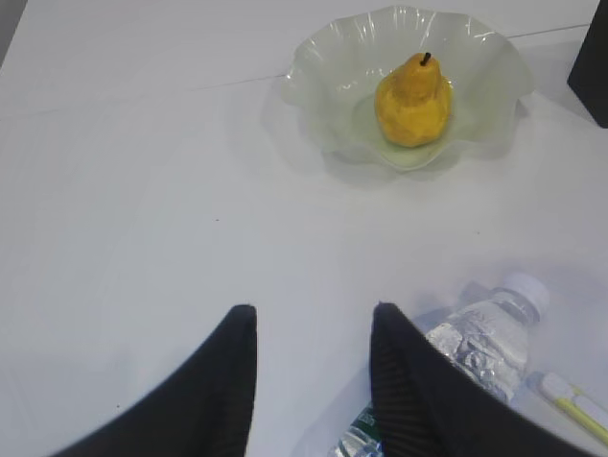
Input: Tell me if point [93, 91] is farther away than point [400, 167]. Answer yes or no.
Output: Yes.
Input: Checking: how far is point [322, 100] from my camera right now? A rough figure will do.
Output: Approx. 46 cm.
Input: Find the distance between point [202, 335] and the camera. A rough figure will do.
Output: Approx. 35 cm.
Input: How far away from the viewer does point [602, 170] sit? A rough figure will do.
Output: Approx. 41 cm.
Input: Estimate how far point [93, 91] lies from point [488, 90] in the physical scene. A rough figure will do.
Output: Approx. 42 cm.
